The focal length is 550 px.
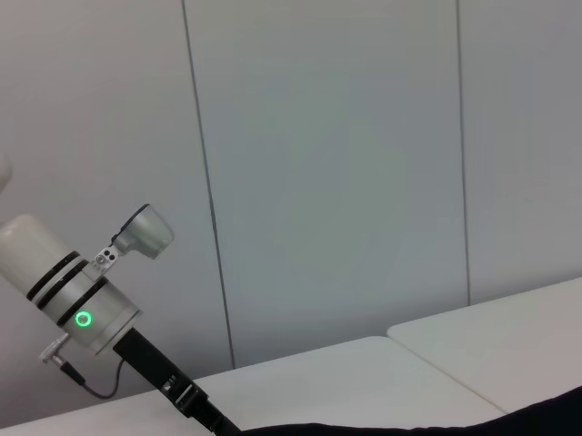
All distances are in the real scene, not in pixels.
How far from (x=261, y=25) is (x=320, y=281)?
0.370 m

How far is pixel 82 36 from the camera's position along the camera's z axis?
26.40 inches

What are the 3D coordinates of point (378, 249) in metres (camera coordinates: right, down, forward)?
(0.126, 0.045, 0.843)

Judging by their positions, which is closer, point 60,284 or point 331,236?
point 60,284

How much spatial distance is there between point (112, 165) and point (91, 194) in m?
0.046

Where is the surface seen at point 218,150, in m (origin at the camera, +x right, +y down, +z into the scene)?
(-0.105, -0.094, 0.744)

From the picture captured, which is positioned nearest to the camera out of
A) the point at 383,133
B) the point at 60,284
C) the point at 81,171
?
the point at 60,284

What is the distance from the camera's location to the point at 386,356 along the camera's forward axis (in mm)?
730

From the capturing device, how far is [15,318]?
0.712 m

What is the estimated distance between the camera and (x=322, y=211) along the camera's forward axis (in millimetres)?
803

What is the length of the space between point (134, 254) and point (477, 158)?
1.744 ft

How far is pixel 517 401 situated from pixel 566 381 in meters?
0.074

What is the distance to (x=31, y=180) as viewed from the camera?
690mm

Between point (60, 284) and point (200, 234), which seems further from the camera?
point (200, 234)

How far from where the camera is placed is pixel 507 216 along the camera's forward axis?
896 mm

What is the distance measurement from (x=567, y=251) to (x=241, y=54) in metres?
0.638

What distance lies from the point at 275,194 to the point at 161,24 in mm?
265

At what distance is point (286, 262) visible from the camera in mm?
805

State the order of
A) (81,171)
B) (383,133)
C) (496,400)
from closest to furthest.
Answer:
(496,400), (81,171), (383,133)

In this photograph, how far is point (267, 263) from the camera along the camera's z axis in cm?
79.7

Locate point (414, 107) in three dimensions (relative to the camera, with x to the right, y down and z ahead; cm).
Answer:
(17.3, -16.5, 81.0)

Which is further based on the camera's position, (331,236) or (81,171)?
(331,236)

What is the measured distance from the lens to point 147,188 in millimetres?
729
